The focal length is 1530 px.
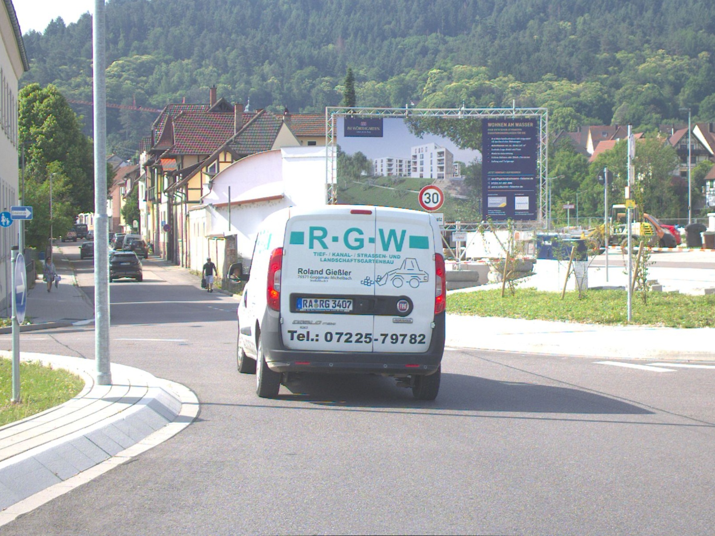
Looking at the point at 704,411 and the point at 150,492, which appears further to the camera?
the point at 704,411

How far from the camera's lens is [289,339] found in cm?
1375

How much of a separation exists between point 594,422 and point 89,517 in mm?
6272

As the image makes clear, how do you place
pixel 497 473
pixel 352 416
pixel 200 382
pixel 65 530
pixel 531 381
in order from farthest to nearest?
pixel 531 381 → pixel 200 382 → pixel 352 416 → pixel 497 473 → pixel 65 530

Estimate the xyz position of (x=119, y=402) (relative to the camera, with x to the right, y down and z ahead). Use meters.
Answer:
(-1.96, 1.10, 12.65)

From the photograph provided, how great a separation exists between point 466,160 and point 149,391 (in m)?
32.1

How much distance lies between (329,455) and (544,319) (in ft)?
51.9

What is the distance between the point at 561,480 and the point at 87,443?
313cm

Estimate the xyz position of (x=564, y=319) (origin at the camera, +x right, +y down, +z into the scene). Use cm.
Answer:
(353, 87, 2607)

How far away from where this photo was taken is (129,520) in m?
8.20

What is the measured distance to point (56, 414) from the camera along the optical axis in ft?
38.3

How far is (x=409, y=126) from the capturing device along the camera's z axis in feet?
147

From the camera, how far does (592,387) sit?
56.1 feet

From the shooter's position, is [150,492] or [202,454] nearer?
[150,492]

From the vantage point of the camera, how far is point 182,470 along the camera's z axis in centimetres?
988

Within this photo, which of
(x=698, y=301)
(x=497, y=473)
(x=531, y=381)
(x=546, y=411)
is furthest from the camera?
(x=698, y=301)

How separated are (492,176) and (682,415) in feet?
102

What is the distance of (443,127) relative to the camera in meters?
44.9

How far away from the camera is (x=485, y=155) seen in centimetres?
4513

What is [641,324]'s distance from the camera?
24955mm

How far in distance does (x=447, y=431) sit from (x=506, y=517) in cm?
403

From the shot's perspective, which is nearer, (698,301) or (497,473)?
(497,473)

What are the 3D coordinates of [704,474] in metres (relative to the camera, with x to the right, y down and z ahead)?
(2.33, 1.38, 10.28)
